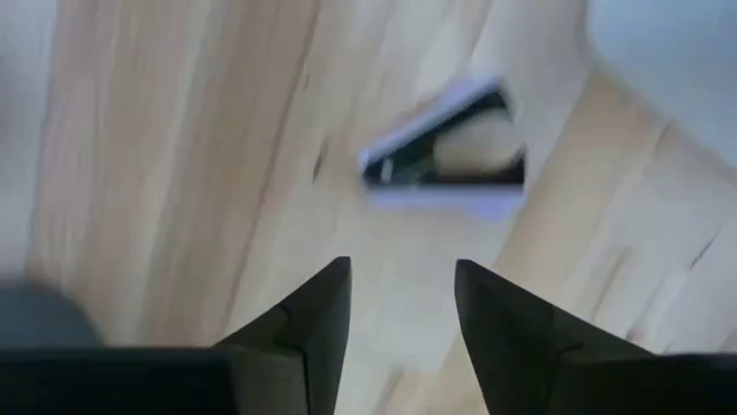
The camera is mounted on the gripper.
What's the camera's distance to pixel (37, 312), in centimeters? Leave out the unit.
14
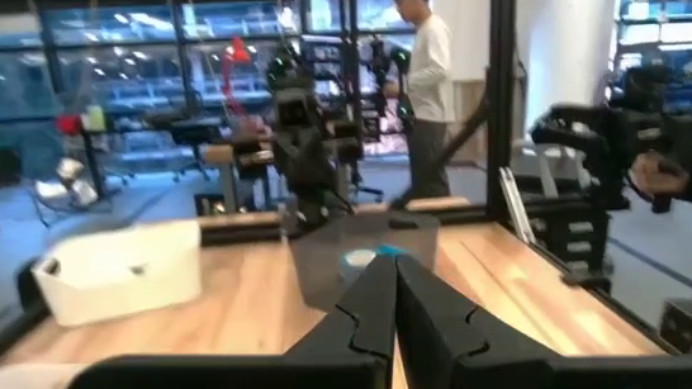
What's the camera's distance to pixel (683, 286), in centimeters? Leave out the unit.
207
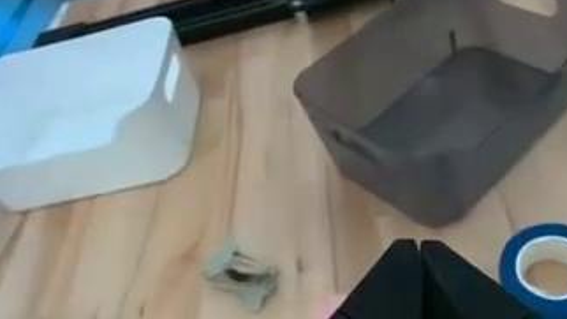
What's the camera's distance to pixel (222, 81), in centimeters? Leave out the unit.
59
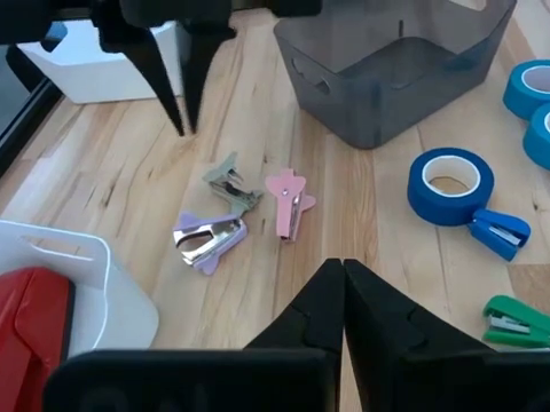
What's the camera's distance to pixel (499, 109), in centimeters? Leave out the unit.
34
